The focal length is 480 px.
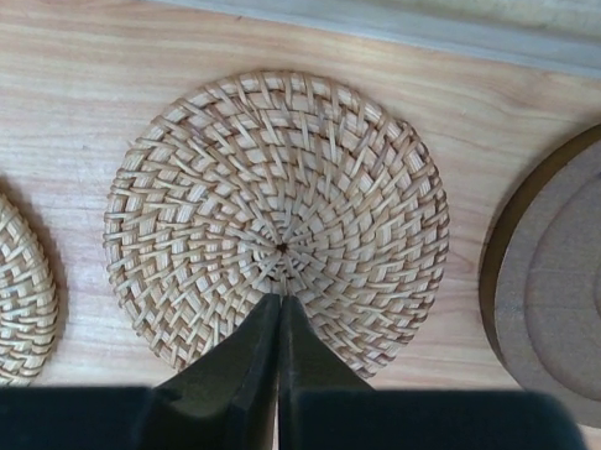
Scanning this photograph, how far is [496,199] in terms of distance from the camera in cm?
15.3

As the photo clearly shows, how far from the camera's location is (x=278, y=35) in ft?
0.454

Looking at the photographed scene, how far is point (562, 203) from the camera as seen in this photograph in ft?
0.472

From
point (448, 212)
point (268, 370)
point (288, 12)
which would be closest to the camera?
point (268, 370)

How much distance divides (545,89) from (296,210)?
84 millimetres

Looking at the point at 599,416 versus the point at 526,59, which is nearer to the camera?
the point at 526,59

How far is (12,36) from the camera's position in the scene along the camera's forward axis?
0.135m

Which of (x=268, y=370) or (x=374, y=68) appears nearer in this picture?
(x=268, y=370)

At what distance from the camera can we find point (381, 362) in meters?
0.161

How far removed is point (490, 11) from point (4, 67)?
0.420 ft

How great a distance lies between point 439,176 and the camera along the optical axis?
15.1cm

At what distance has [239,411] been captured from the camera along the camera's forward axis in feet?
0.205

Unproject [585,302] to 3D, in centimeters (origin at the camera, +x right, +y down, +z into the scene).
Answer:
(9.3, 2.5, 15.5)

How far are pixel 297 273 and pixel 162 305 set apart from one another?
0.145 ft

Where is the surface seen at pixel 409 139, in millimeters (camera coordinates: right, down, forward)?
(33, -26, 145)

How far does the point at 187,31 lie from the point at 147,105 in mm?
24

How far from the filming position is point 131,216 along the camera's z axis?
147 mm

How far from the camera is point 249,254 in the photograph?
0.149 meters

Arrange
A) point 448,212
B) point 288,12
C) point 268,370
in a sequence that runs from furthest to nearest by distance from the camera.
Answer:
point 448,212 > point 288,12 > point 268,370

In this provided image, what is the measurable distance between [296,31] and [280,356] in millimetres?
91

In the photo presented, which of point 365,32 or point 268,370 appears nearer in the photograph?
point 268,370

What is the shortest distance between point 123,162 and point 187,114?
0.024m

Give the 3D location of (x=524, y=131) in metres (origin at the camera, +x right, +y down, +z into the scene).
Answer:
(0.069, -0.029, 0.148)
